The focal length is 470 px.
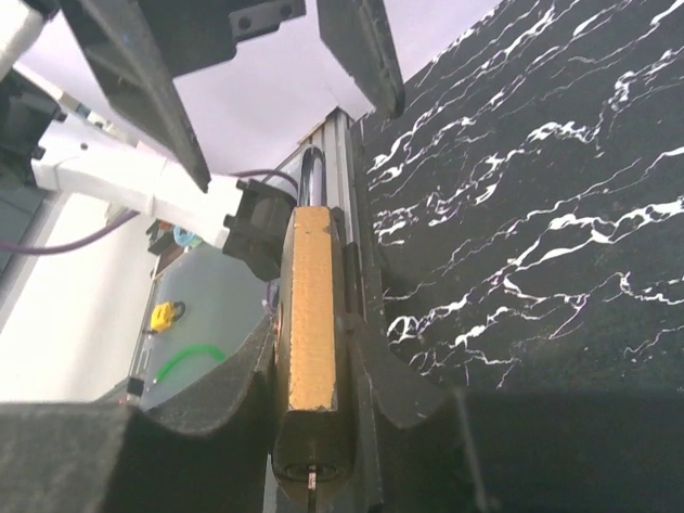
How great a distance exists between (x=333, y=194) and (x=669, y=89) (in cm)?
38.3

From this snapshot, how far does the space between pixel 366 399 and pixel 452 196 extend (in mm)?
427

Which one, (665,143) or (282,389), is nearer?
(282,389)

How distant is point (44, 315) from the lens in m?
2.031

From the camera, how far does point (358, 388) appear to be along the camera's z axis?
97mm

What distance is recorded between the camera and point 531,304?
0.370 meters

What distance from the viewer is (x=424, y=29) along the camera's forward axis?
67.6cm

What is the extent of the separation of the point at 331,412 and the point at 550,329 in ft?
1.022

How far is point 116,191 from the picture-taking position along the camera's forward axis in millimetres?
450

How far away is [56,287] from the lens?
210.9cm

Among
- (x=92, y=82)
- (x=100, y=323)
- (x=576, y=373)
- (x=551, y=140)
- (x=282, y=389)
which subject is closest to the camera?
(x=282, y=389)

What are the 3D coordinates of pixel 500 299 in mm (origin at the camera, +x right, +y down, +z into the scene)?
(129, 36, 391)

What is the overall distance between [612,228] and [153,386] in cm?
71.9

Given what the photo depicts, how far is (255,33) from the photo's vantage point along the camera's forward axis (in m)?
0.215

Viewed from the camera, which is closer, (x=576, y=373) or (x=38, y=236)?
(x=576, y=373)

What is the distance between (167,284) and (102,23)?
0.881 m

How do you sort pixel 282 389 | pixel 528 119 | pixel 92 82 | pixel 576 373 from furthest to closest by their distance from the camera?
pixel 92 82 > pixel 528 119 > pixel 576 373 > pixel 282 389

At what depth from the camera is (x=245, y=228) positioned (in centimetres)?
47.2

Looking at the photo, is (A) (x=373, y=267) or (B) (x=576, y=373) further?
(A) (x=373, y=267)

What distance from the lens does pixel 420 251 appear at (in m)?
0.486

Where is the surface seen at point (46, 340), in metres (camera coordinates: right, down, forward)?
(-1.298, 0.366, 1.983)

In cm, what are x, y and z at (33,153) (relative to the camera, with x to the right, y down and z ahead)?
(-28.3, -9.4, 41.6)

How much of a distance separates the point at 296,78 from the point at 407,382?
705mm
